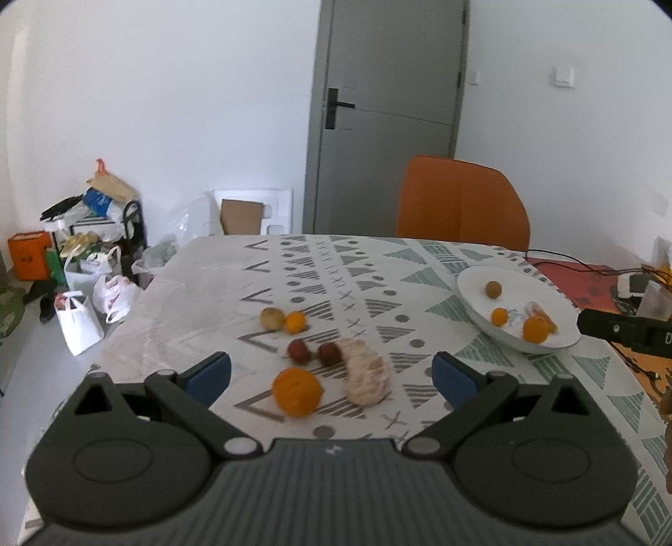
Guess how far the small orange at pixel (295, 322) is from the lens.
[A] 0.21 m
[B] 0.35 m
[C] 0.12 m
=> B
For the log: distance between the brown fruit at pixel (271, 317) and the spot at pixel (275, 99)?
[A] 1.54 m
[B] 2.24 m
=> A
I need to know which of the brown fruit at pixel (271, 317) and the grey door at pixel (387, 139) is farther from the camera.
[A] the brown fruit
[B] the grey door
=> B
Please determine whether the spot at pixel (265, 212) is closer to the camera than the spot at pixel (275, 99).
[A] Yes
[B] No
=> B
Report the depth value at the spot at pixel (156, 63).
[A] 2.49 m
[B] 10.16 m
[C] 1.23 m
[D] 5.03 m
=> C
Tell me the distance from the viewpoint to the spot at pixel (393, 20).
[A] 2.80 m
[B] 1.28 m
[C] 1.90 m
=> B
